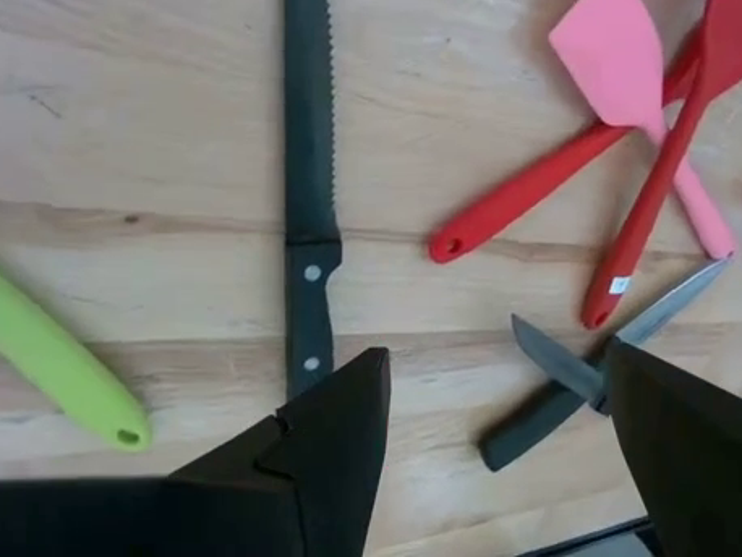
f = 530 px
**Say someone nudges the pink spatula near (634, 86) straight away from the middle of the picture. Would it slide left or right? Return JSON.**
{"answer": "right"}

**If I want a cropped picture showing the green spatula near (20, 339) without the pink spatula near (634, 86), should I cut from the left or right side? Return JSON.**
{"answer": "right"}

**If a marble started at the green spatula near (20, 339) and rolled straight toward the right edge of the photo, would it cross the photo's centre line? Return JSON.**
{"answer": "yes"}

